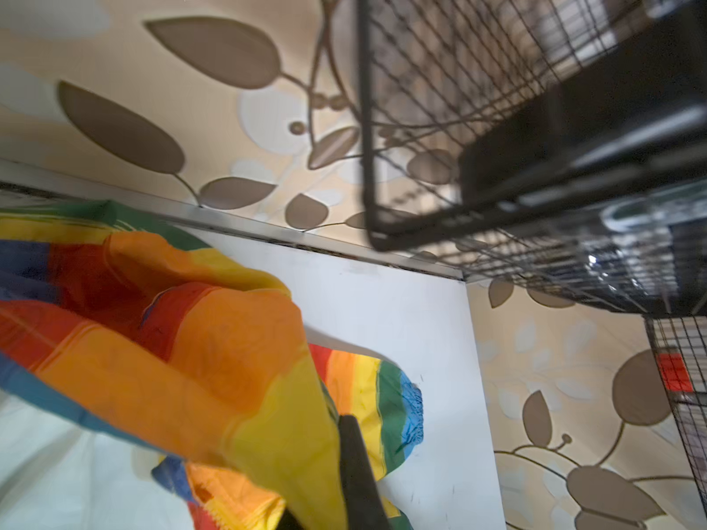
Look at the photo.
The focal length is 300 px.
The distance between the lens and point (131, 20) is 6.8 inches.
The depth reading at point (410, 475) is 19.4 inches.
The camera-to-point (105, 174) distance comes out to 11.8 inches.
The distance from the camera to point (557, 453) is 25.5 inches.
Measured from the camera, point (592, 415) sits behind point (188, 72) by 16.1 inches.
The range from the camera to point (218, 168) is 12.3 inches.
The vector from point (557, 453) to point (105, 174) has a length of 35.4 inches.
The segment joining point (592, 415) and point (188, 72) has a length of 32.6 inches.
